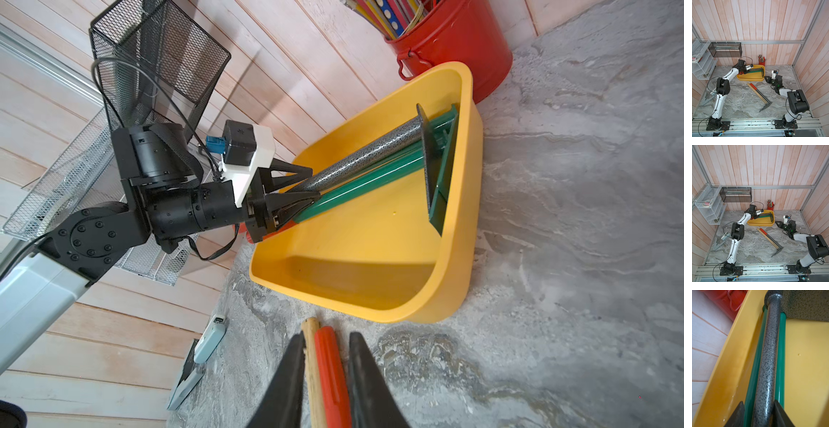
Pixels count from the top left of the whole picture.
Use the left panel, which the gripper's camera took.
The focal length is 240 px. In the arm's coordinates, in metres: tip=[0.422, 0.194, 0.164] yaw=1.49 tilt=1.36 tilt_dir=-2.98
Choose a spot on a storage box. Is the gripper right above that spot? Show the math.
Storage box: pixel (458, 259)
Where the gripper would land: (489, 400)
Offset right in the picture ≈ 0.032 m (measured in the arm's xy plane; from this camera angle, the point appears left of the landing spot)
Offset up in the picture ≈ 0.067 m
Picture right, in the arm's axes = (cos(yaw), sin(yaw)) = (cos(1.49), sin(1.49)) = (0.081, 0.997)
Picture up, in the arm's axes = (-sin(yaw), cos(yaw)) = (-0.997, 0.081)
Move = offset right × picture right + offset up × picture up = 0.032 × (0.081, 0.997) + 0.067 × (-0.997, 0.081) = (-0.064, 0.037) m
Goal = tip + move = (0.422, 0.194) + (-0.064, 0.037) = (0.358, 0.231) m
Distance to move = √((-0.064)² + 0.037²) = 0.074 m
Lined up (within 0.02 m)? 0.074 ≥ 0.02, so no
